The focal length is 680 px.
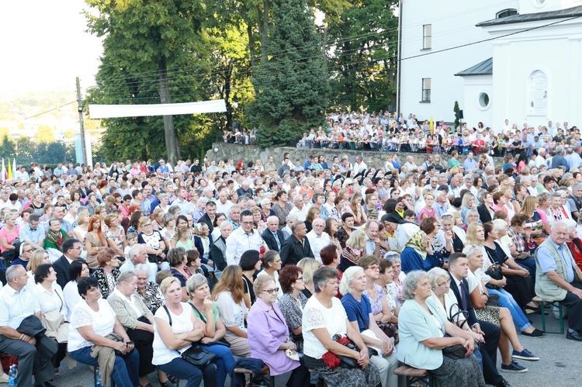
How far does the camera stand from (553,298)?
8.56 m

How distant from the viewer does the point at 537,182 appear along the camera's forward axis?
14.1 meters

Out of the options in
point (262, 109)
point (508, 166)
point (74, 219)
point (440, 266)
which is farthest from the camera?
point (262, 109)

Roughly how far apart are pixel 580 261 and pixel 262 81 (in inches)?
922

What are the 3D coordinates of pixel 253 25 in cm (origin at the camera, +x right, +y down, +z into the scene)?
(-204, -908, 3684)

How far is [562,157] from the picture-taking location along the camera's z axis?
17.9 m

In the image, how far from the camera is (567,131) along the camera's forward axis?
23016mm

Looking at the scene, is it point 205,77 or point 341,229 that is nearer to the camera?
point 341,229

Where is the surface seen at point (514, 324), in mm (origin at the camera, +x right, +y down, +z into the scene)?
(2663, 1565, 8117)

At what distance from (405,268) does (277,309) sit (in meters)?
2.32

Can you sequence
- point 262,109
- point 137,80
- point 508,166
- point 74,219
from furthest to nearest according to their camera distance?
point 137,80
point 262,109
point 508,166
point 74,219

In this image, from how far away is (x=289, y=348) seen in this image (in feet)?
21.8

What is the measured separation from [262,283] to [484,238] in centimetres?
357

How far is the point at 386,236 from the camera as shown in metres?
9.86

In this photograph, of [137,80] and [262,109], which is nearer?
[262,109]

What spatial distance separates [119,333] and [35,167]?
60.7ft

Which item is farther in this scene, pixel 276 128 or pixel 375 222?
pixel 276 128

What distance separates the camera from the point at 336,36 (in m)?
43.7

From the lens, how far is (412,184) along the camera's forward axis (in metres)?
14.6

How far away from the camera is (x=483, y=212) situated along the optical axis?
11.4m

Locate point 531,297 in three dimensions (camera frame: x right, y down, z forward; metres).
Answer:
(3.28, 1.42, 9.29)

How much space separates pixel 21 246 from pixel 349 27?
1415 inches

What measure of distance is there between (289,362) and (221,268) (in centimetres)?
349
